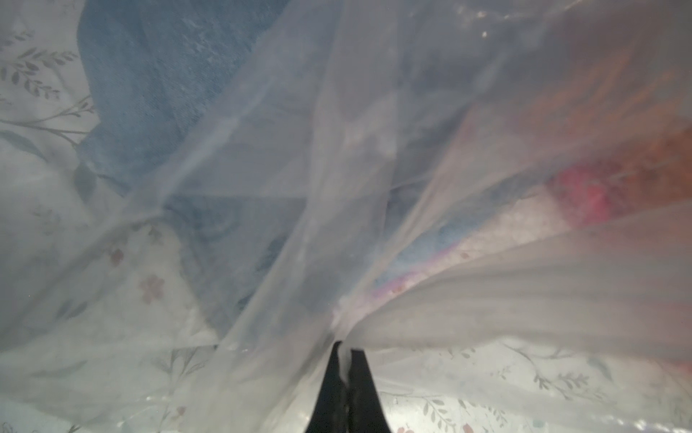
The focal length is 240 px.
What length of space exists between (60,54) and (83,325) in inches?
7.52

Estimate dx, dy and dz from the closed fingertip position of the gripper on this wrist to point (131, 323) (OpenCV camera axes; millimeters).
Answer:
(-140, 15, 62)

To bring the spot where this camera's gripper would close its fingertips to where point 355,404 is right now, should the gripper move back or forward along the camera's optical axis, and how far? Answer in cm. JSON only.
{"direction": "back", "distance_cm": 3.0}

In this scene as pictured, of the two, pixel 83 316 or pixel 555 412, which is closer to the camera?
pixel 83 316

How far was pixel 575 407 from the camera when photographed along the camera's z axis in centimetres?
18.0

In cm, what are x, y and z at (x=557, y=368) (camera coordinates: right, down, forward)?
(16.2, 11.0, 18.4)

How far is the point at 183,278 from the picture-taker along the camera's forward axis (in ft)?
0.548

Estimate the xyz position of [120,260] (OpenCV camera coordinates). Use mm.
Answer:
(-153, 29, 164)

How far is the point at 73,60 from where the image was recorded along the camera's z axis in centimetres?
18.5

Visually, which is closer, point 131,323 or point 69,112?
point 131,323

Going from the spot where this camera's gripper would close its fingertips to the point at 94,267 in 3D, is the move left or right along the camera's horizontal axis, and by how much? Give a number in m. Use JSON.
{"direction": "left", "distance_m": 0.168}

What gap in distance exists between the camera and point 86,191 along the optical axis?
16.9 centimetres

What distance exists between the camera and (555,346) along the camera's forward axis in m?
0.186

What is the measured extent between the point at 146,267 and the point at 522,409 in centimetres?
28.4

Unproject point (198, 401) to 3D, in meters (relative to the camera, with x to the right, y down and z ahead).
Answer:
(-0.094, 0.112, 0.155)

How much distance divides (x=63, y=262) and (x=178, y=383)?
4.21 inches

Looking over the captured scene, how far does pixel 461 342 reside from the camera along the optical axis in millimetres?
182

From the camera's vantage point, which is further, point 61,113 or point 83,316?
point 61,113

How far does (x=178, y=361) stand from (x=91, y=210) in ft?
0.377

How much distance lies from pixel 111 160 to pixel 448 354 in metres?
0.282

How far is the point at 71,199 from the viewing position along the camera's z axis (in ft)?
0.548

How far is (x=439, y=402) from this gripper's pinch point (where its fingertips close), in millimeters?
126

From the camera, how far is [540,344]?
0.608ft

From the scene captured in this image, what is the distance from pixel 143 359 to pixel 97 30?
0.236 m

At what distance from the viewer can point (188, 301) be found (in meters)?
0.165
